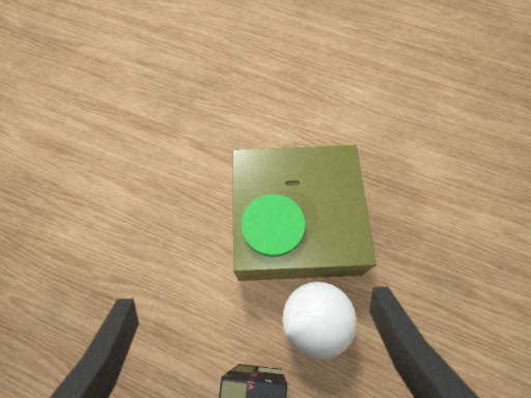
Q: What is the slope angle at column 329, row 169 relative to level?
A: 0 deg
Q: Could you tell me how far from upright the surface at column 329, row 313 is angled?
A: 80 deg
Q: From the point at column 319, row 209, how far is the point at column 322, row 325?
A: 0.091 meters
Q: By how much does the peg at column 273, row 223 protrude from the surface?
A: 0.009 meters
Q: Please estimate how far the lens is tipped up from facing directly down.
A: 22 deg
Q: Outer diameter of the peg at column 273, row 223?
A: 0.050 meters
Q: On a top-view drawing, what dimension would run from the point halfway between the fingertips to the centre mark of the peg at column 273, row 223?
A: 0.073 meters
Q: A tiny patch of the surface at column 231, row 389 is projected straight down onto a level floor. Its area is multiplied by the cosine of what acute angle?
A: 0 deg
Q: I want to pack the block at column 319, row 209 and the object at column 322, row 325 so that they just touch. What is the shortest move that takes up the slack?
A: 0.009 meters
